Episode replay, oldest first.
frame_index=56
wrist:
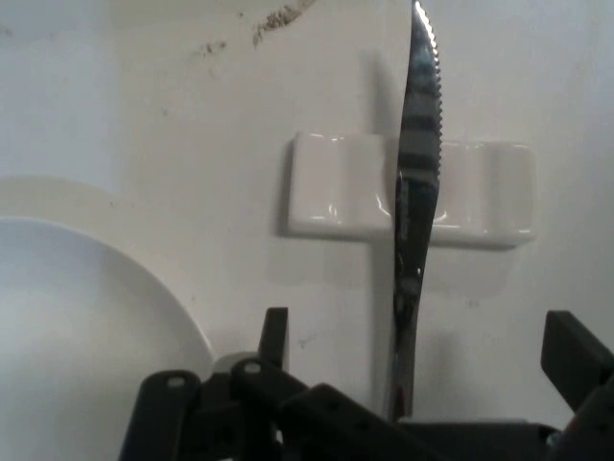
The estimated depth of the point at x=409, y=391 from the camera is 24.5cm.
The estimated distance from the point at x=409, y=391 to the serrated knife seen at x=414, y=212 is 7.5cm.
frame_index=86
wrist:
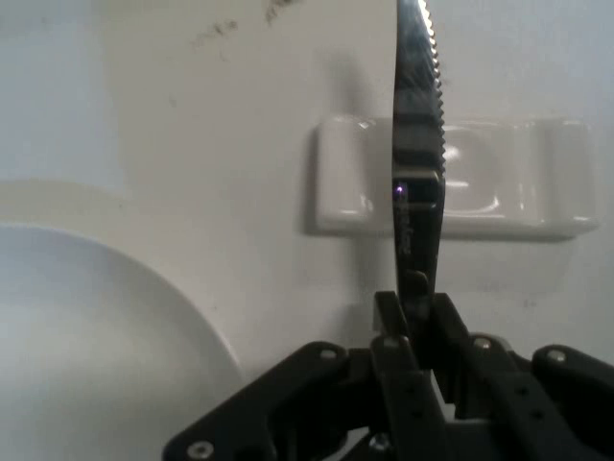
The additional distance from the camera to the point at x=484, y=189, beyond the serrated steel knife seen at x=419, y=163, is 5.4cm.
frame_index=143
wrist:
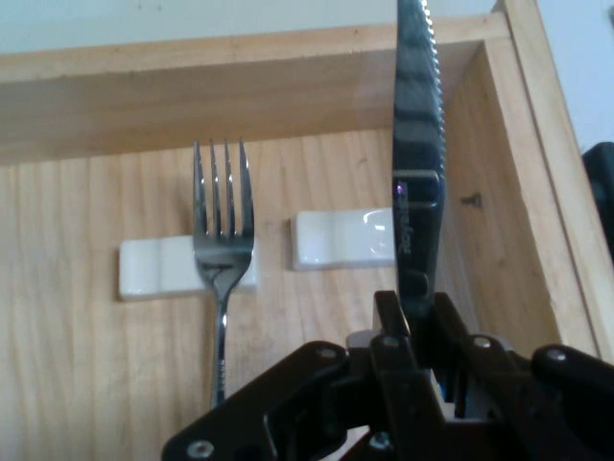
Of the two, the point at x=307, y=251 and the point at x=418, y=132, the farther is the point at x=307, y=251.
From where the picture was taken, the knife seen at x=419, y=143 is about 16.3cm away.
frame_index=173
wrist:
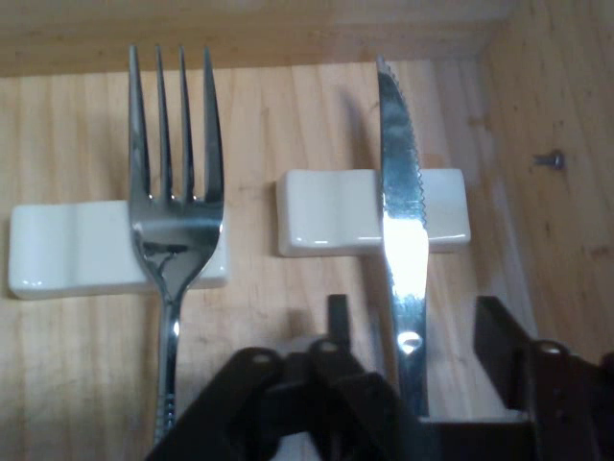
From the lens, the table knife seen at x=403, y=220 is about 22.2cm away.
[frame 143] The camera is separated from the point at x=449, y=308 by 16.7cm.
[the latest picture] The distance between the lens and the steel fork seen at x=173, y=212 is 20.4cm.
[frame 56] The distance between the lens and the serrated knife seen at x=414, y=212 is 24.5cm.
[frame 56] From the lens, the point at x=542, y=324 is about 25.5cm away.
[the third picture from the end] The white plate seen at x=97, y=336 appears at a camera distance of 21.8cm.
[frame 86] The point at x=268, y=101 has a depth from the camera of 23.4cm.
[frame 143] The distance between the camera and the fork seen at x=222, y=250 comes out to 31.2cm.
